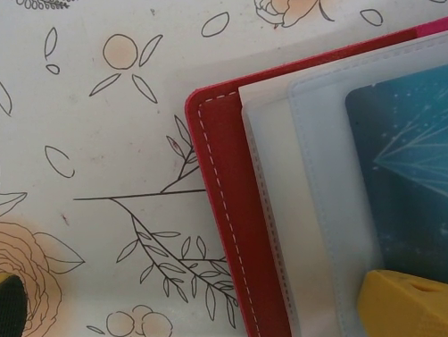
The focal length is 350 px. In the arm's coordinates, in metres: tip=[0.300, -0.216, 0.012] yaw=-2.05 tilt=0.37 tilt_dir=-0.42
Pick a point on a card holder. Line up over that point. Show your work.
Card holder: at (220, 204)
Spot straight below the gripper: (192, 281)
Gap right in the image ~ 0.008 m
Gap up in the image ~ 0.023 m
Image right, in the arm's axes = (cos(yaw), sin(yaw)) = (cos(-2.05), sin(-2.05)) = (-0.461, -0.887)
Image up, in the arm's axes = (-sin(yaw), cos(yaw)) = (0.887, -0.461)
Move = gap right * image right + gap up * image up = 0.008 * (-0.461, -0.887) + 0.023 * (0.887, -0.461) = (0.017, -0.018) m
Goal = tip + move = (0.300, -0.216) + (0.017, -0.018) = (0.317, -0.234) m
Length of the move = sqrt(0.017**2 + (-0.018)**2) = 0.025 m
Already lined up (within 0.02 m)? 0.025 >= 0.02, so no
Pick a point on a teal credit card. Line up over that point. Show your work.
Teal credit card: at (425, 159)
Spot straight below the gripper: (192, 281)
Gap right in the image ~ 0.057 m
Gap up in the image ~ 0.034 m
Image right, in the arm's axes = (cos(yaw), sin(yaw)) = (cos(-2.05), sin(-2.05)) = (-0.461, -0.887)
Image up, in the arm's axes = (-sin(yaw), cos(yaw)) = (0.887, -0.461)
Move = gap right * image right + gap up * image up = 0.057 * (-0.461, -0.887) + 0.034 * (0.887, -0.461) = (0.004, -0.066) m
Goal = tip + move = (0.300, -0.216) + (0.004, -0.066) = (0.304, -0.282) m
Length of the move = sqrt(0.004**2 + (-0.066)**2) = 0.066 m
Already lined up (within 0.02 m)? 0.066 >= 0.02, so no
